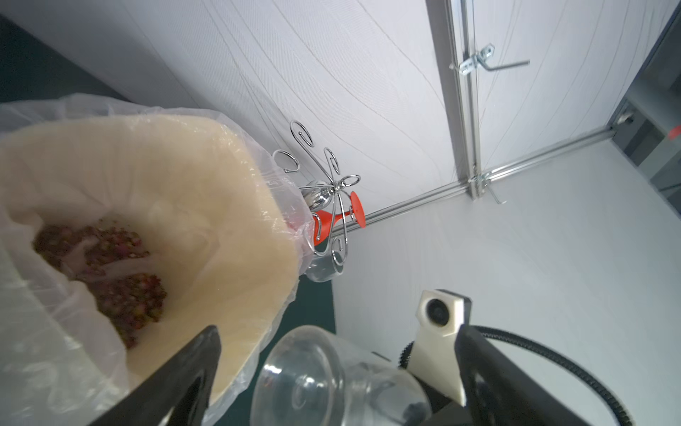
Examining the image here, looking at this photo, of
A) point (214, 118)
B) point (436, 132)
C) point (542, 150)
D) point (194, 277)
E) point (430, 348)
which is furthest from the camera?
point (542, 150)

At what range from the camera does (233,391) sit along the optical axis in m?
0.184

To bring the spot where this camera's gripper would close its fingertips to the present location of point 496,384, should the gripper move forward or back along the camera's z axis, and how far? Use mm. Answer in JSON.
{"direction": "back", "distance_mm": 23}

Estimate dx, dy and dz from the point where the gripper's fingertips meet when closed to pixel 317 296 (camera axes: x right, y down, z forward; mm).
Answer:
(-62, 229, 688)

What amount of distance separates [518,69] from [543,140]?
1.020 ft

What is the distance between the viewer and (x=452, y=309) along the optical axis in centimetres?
19.0

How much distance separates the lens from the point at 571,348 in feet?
1.869

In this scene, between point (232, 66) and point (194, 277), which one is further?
point (232, 66)

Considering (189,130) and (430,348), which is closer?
(430,348)

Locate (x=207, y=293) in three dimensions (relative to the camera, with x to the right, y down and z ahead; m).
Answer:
(-0.173, 0.109, 0.319)

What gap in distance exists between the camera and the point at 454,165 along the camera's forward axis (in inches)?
29.52

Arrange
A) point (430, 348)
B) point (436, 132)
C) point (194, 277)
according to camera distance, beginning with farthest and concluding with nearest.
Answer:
point (436, 132), point (194, 277), point (430, 348)

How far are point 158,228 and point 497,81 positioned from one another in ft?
2.244

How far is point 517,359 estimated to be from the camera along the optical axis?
2.019 ft

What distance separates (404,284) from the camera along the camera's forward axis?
0.828 m

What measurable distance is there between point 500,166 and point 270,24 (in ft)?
2.477

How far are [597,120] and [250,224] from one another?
0.915 metres

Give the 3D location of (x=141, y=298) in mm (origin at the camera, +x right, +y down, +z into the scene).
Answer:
(-279, 124, 340)

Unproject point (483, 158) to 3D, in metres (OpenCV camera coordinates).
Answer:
(0.444, -0.133, 0.722)

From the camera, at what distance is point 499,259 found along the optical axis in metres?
0.710

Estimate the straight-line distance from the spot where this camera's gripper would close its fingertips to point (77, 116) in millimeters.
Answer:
201

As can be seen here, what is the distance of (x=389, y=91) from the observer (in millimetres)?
505

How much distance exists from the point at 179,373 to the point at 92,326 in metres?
0.102

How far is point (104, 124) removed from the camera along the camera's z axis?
166mm

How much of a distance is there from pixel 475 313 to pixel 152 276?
2.566 ft

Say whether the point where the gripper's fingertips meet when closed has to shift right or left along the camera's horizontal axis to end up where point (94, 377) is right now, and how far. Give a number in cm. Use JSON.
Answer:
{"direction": "left", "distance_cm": 12.2}

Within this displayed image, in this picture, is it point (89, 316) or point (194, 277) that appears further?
point (194, 277)
